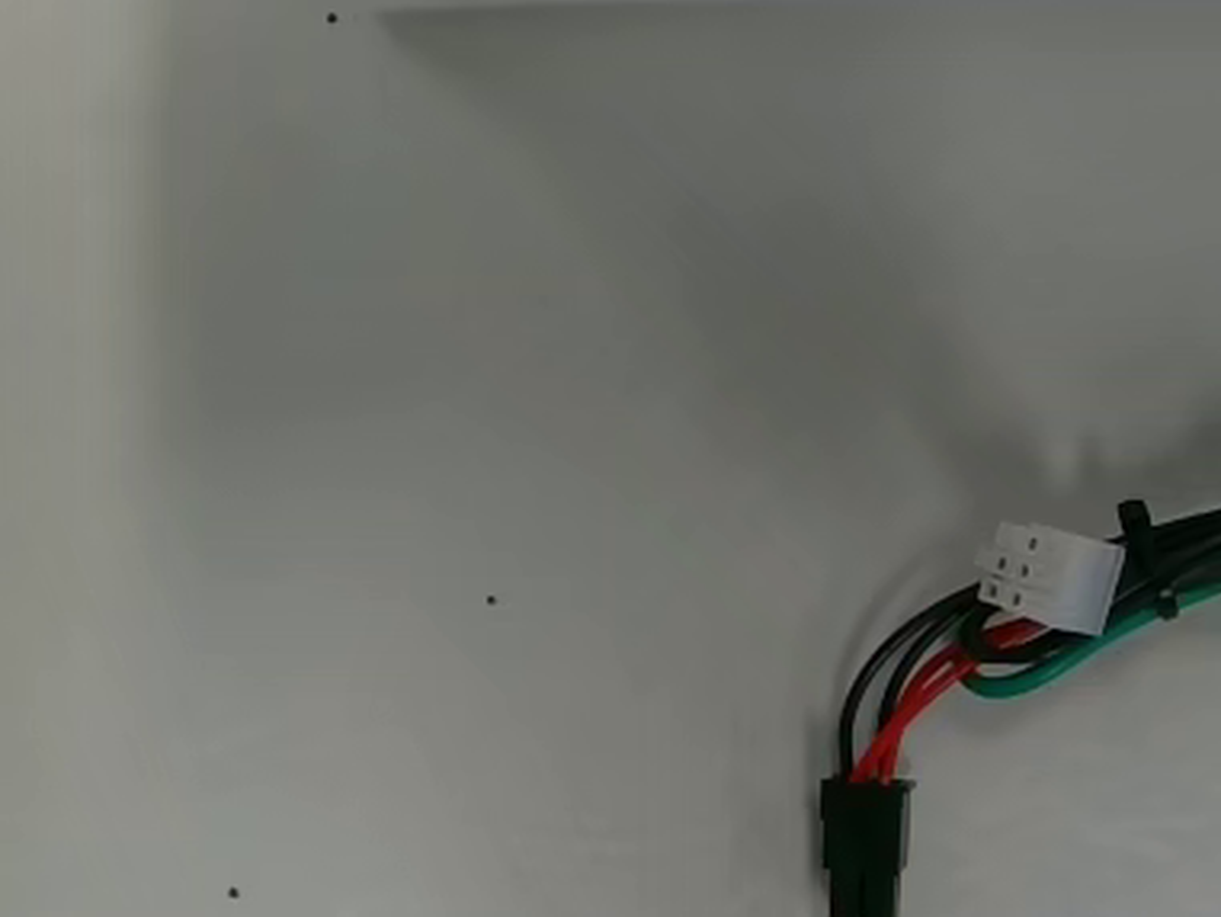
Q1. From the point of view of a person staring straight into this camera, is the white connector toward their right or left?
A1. Left

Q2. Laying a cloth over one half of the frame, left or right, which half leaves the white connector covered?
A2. Right

